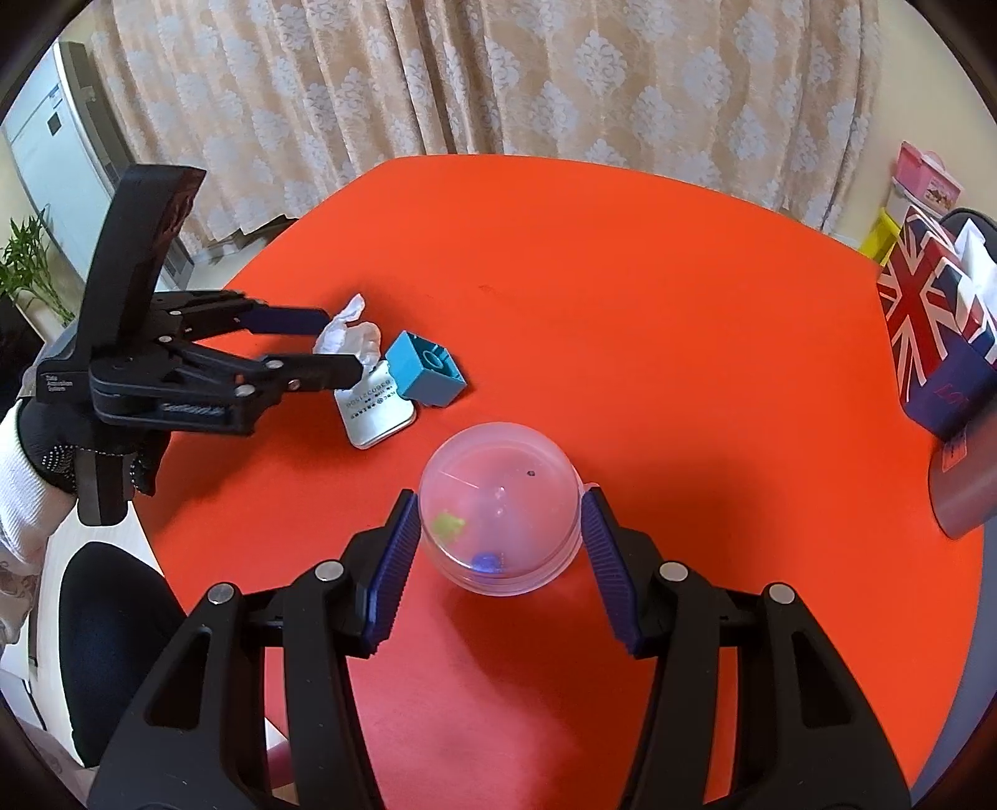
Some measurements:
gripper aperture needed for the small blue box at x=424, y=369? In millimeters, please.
44 millimeters
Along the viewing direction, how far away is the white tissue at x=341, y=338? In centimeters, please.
18.7 centimeters
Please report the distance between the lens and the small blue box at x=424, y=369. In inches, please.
7.0 inches
